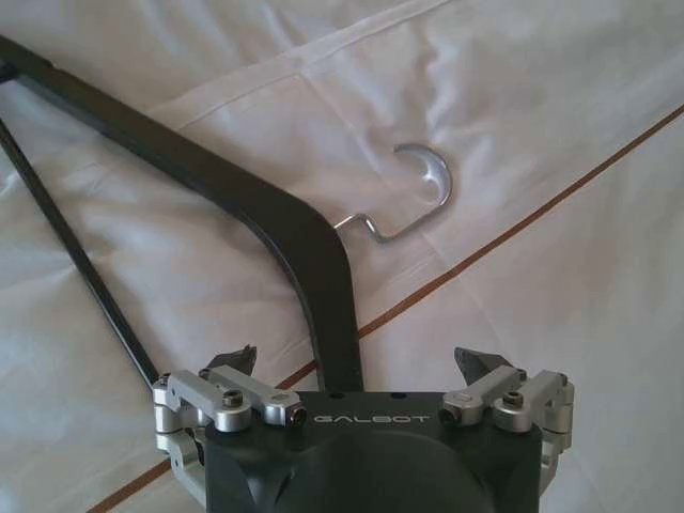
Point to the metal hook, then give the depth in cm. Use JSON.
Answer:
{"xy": [440, 179], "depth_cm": 28.9}

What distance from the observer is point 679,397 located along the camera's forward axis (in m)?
0.283

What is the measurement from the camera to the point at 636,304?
288mm

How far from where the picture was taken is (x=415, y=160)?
291 mm

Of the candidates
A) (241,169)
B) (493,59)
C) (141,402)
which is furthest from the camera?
(493,59)

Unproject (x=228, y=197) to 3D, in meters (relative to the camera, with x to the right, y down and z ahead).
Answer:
(-0.066, -0.037, 0.253)

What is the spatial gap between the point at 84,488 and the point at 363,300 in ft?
0.580

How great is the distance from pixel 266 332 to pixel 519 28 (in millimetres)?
303

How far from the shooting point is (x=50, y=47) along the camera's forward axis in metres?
0.265

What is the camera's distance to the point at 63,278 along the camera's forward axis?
22.8 cm

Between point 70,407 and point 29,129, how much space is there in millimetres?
167

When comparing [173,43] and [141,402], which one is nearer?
[141,402]

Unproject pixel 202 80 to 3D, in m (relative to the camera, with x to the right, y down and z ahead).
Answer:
(-0.092, -0.123, 0.286)

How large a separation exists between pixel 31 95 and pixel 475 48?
30.4 centimetres

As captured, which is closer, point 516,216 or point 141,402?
point 141,402

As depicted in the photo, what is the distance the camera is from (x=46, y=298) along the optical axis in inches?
8.79

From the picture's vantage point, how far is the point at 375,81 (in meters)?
0.297

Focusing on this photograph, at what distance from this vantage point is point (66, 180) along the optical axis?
243 mm
